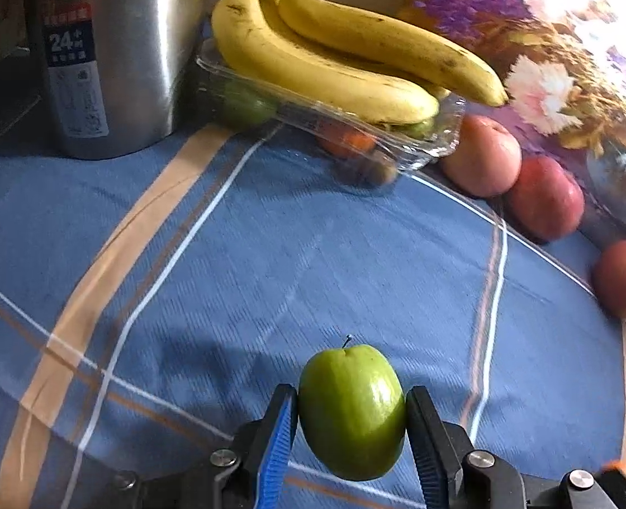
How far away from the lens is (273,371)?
0.526 feet

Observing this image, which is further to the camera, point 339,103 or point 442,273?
point 442,273

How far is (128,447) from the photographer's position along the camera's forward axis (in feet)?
0.41

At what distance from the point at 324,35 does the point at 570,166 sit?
0.27 m

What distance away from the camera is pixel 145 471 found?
0.401 ft

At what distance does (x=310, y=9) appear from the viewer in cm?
19.5

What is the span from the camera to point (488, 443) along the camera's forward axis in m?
0.17

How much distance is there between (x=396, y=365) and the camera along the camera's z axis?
177mm

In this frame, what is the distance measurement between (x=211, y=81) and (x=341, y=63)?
0.297 ft

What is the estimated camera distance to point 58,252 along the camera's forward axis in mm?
164

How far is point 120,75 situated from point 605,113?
0.39 m

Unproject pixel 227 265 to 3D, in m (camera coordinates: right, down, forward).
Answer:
(-0.047, 0.005, 0.186)

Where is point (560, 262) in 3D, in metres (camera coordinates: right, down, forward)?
(0.234, -0.001, 0.266)

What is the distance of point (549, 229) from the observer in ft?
0.82

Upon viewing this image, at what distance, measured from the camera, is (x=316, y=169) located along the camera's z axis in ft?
0.78

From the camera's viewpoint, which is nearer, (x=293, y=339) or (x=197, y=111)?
(x=293, y=339)

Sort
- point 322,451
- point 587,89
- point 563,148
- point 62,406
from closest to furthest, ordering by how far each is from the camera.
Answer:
point 322,451, point 62,406, point 587,89, point 563,148

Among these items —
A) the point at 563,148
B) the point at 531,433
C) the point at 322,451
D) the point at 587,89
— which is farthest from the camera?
the point at 563,148

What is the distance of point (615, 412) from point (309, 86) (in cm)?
36.5

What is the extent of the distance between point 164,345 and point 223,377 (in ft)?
0.11

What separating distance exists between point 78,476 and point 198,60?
0.25 meters

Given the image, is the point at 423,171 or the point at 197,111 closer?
the point at 197,111

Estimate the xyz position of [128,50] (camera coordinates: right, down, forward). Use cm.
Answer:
(-10.9, -12.2, 15.3)
